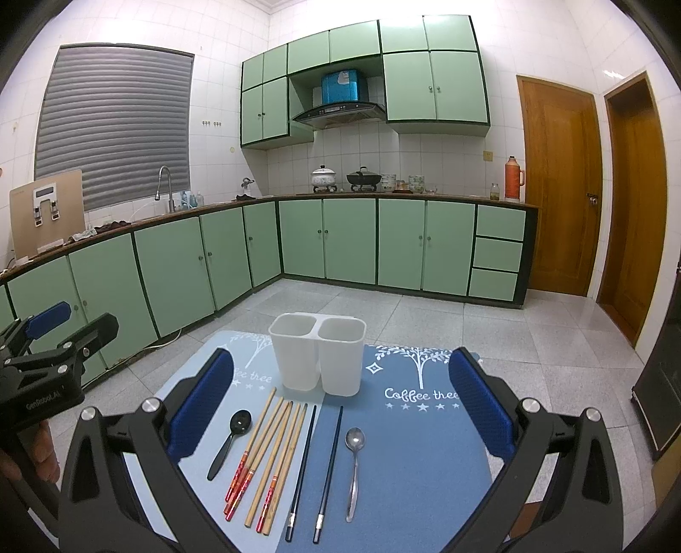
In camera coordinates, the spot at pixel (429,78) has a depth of 1.45 m.
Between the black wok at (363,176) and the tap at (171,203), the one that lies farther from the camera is the black wok.
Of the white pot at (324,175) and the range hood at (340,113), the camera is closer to the range hood.
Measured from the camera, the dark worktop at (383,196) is 1.85 m away.
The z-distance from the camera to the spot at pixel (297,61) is 1.78 m.
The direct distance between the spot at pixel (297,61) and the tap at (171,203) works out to 1.71 m.
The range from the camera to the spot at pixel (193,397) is 0.07 m.
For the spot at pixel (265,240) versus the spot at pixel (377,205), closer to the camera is the spot at pixel (377,205).
